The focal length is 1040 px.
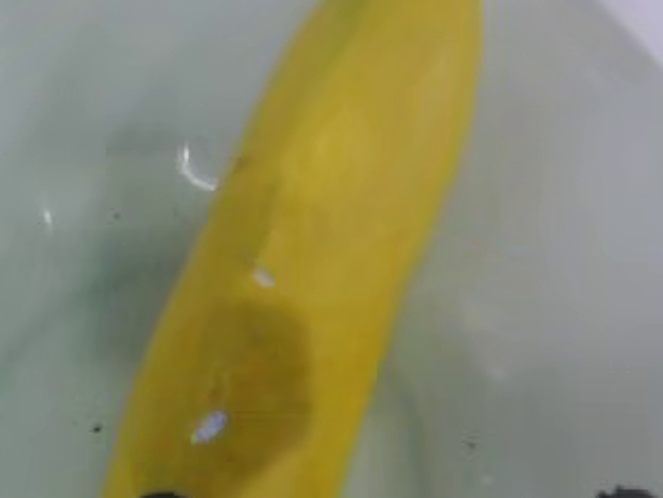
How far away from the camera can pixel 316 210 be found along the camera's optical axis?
173 mm

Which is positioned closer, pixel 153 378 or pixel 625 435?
pixel 153 378

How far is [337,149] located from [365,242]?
0.017 metres

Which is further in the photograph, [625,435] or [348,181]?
[625,435]

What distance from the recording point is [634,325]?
0.202 meters

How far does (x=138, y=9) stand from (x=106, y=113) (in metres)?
0.021

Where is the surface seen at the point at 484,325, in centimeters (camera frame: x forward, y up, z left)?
(20.9, -1.5, -3.1)

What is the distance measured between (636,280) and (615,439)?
32 millimetres

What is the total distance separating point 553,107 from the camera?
211 millimetres

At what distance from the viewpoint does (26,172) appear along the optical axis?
7.79 inches

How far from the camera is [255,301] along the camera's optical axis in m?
0.167

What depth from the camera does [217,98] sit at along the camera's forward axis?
19.9 cm

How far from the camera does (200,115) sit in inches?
7.91

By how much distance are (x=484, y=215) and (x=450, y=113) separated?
32 millimetres

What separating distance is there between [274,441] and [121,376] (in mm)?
53

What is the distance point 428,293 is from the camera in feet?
0.686

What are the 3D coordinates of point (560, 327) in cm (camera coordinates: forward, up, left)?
(20.5, -1.6, -4.5)

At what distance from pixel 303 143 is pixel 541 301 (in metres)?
0.061

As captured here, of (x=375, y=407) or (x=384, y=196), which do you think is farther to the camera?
(x=375, y=407)

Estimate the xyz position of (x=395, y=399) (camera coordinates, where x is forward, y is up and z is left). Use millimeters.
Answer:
(212, -31, -13)

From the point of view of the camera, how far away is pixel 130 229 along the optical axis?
20.7 cm
